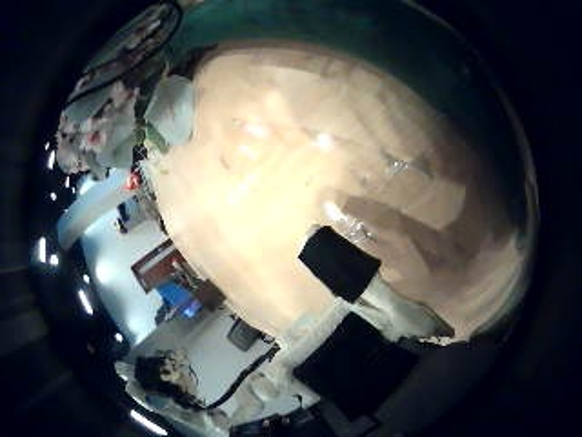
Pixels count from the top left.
For the point at [264, 226] versus the point at [180, 272], closer to the camera is the point at [264, 226].
For the point at [324, 193] versus the point at [188, 221], closer to the camera is the point at [324, 193].
For the point at [235, 106] versus the point at [215, 170], closer to the camera is the point at [235, 106].
The photo places the point at [220, 139] at a depth of 0.090m.
